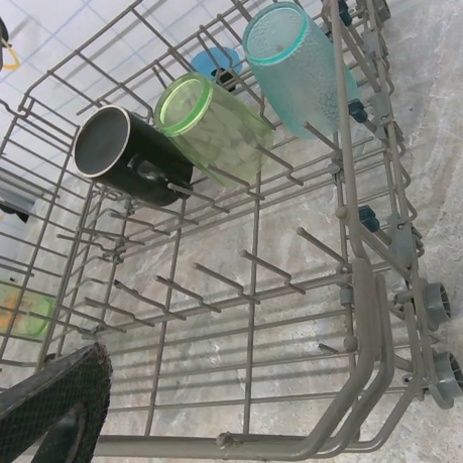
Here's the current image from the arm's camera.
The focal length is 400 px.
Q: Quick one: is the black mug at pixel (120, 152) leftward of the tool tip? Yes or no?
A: Yes.
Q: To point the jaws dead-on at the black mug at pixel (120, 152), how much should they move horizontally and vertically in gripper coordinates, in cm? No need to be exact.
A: Left 17 cm / down 3 cm.
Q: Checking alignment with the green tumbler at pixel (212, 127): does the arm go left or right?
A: Left.
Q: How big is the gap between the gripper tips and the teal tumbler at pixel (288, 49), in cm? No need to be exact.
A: 26 cm.
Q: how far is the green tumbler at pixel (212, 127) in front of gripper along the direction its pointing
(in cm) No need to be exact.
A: 29 cm.
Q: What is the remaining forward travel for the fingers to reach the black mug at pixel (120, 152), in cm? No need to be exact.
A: 30 cm.
